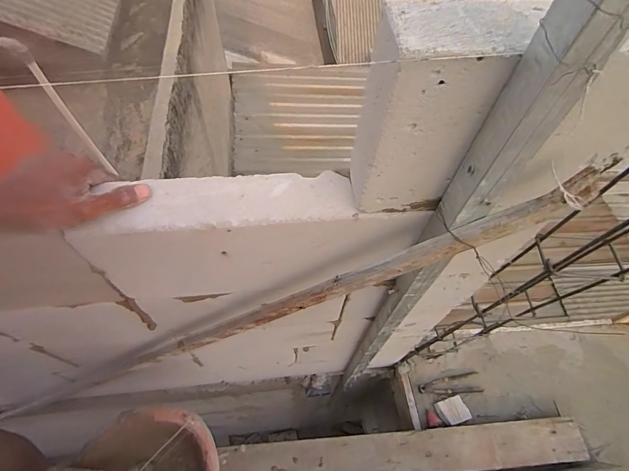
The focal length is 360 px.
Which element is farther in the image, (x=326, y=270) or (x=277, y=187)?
(x=326, y=270)

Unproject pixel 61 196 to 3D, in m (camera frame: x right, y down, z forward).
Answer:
(-0.262, -0.041, 0.372)

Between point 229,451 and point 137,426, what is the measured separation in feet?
1.486

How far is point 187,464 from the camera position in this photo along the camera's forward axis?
2.555ft

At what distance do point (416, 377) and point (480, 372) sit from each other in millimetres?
222

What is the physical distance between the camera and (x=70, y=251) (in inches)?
16.56

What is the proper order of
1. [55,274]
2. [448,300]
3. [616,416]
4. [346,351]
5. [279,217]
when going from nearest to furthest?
[279,217], [55,274], [448,300], [346,351], [616,416]

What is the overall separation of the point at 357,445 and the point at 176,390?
657 mm

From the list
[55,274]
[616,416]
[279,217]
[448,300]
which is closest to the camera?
[279,217]

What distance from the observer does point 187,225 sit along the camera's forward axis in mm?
405

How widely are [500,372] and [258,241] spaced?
1.180 meters

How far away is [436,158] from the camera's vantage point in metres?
0.346

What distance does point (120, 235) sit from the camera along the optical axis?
15.72 inches

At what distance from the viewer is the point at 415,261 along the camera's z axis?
1.370ft

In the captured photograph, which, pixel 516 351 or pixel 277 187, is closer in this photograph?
pixel 277 187

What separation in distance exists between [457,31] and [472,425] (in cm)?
118.6

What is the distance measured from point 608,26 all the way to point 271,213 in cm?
31.9

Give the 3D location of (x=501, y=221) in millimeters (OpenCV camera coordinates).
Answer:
(190, -15, 363)

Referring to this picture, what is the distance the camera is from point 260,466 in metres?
1.050

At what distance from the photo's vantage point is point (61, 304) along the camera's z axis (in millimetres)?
546

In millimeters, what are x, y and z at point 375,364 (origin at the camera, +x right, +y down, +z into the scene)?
(218, 460, 1272)

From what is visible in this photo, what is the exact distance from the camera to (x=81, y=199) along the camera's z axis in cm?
37.2

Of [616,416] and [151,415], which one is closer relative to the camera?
[151,415]
